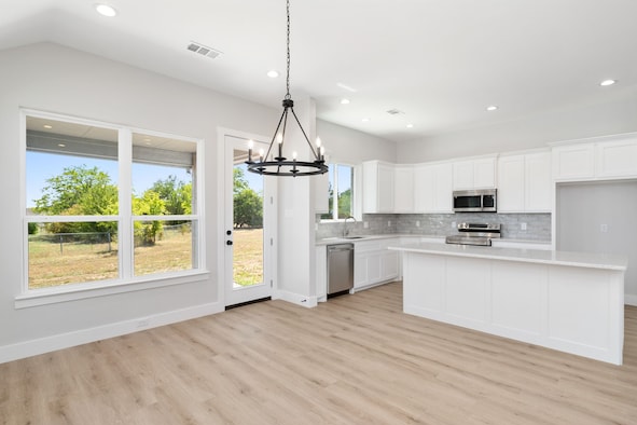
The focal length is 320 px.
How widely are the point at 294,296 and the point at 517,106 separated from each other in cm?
458

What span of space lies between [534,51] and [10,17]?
477cm

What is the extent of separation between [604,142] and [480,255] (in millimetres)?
2866

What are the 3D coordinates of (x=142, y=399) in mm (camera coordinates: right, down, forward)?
(-1300, 1385, 2405)

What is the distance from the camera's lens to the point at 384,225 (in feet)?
23.6

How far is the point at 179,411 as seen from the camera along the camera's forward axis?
2.26 meters

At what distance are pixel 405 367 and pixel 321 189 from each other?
10.2 ft

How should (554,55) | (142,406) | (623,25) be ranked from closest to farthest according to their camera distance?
(142,406) → (623,25) → (554,55)

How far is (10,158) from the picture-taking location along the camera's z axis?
3.04m

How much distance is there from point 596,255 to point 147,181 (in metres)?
5.13

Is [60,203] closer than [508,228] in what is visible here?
Yes

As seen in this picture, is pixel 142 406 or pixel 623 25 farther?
pixel 623 25

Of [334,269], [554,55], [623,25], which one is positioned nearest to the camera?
[623,25]

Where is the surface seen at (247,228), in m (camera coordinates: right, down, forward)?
(-1.07, 0.24, 4.90)

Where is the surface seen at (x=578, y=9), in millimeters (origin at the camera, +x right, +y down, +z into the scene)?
(2146, -1678, 2680)

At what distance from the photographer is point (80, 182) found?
137 inches

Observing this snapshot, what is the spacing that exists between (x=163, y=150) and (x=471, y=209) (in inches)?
206

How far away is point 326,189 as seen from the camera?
5.42 meters

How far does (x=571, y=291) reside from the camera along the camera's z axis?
124 inches

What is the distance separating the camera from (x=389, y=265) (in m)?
6.39

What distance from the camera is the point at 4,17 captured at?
2.57 metres

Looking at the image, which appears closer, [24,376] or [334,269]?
[24,376]

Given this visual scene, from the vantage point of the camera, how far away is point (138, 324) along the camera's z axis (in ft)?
12.3
